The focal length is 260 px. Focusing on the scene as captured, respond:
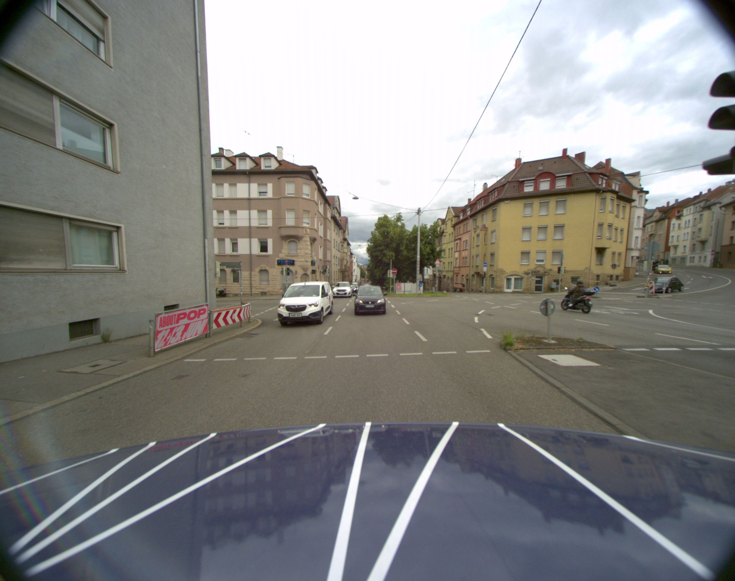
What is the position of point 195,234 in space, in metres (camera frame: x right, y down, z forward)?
(-6.90, -2.34, 10.29)

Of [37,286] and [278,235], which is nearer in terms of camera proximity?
[37,286]

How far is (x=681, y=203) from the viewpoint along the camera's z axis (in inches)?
2801

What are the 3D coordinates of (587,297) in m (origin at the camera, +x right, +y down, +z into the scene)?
(10.63, 0.21, 12.55)

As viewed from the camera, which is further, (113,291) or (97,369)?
(113,291)

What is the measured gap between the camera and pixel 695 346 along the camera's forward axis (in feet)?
19.6

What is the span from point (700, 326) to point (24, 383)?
60.1ft

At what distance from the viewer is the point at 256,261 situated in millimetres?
29686

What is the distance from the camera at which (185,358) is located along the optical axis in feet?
20.9

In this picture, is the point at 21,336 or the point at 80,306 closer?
the point at 21,336

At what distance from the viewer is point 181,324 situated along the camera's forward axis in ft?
22.2

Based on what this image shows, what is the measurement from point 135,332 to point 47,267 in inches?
106

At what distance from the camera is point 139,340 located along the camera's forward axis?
25.3ft

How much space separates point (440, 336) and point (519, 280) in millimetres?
33949

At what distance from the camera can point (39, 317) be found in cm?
542

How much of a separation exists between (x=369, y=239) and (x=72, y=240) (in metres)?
39.5

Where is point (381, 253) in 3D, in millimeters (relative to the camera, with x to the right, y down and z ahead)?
(1763, -5618, 36571)

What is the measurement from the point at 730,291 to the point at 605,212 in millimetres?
13249

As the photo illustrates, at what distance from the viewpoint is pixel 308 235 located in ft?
95.8

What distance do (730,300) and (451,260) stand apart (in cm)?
4019

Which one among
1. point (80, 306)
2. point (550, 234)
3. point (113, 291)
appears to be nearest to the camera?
point (80, 306)

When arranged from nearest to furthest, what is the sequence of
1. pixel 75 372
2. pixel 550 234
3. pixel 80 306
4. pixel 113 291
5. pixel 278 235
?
pixel 75 372, pixel 80 306, pixel 113 291, pixel 278 235, pixel 550 234

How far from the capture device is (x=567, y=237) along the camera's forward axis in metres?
32.4
